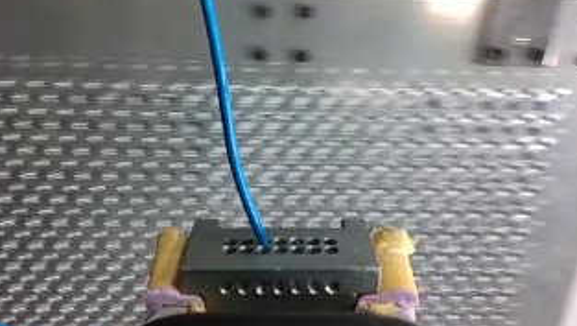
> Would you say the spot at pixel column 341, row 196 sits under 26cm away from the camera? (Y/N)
N
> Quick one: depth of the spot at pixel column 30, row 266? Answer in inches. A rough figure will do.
17in.
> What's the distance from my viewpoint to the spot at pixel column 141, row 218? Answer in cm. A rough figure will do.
The depth is 44cm.
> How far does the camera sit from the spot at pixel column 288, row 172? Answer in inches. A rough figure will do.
Estimated at 17in.
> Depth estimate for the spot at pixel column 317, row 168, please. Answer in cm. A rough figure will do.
Its depth is about 43cm.
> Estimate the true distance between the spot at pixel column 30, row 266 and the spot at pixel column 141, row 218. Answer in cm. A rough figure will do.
It's about 10cm.
